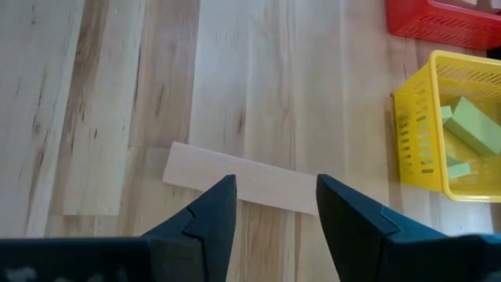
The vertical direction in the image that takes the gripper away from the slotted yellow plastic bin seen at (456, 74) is down.
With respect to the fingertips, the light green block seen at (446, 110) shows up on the right side of the frame.
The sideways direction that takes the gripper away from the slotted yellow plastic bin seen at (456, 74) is left.
